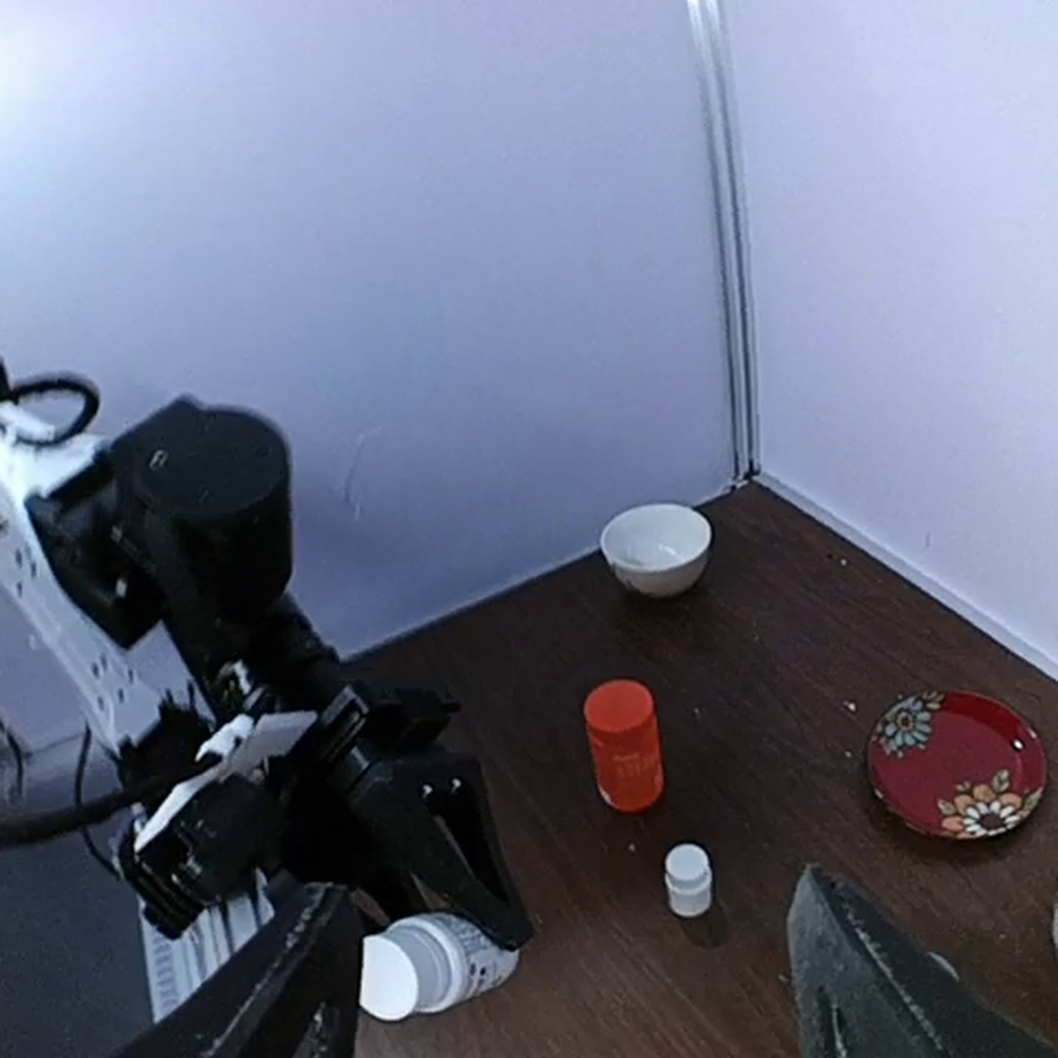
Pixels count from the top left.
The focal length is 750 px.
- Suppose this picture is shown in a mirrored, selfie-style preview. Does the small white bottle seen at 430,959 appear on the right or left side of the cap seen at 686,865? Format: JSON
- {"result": "right"}
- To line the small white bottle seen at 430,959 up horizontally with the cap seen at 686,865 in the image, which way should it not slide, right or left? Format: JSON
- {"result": "left"}
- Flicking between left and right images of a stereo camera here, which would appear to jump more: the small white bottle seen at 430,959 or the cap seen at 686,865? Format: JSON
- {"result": "the small white bottle"}
